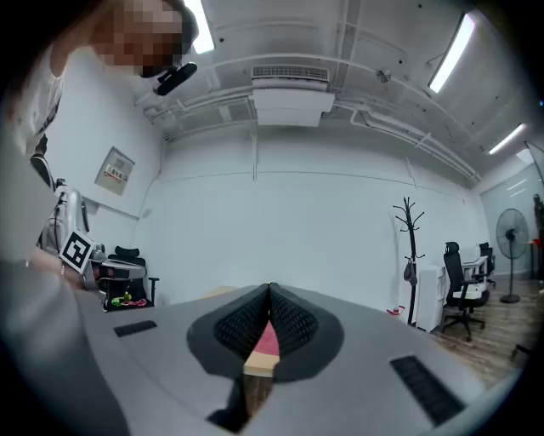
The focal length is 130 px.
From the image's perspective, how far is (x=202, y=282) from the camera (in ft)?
4.26

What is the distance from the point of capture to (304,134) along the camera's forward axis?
1.76 metres

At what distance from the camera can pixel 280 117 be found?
1482 mm

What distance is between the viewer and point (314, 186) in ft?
4.93

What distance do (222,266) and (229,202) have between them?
2.488ft

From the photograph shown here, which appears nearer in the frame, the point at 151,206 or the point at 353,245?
the point at 353,245

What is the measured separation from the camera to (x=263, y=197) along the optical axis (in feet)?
4.98

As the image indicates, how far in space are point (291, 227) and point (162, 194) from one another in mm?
2062

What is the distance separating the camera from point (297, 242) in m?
1.34

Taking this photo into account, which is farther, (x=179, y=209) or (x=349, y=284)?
(x=179, y=209)

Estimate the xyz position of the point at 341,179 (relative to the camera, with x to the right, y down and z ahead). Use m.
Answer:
(0.910, -0.532, 1.503)

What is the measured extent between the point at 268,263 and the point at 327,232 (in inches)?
28.50

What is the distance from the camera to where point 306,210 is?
1.43 meters

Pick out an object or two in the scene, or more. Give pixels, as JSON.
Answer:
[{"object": "coat stand", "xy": [410, 255]}]

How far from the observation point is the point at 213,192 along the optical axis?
5.253 ft

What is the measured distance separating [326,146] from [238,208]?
5.056 feet

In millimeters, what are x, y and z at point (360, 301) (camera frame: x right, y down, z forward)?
(980, 886, 1095)

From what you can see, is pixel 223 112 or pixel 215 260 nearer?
pixel 215 260
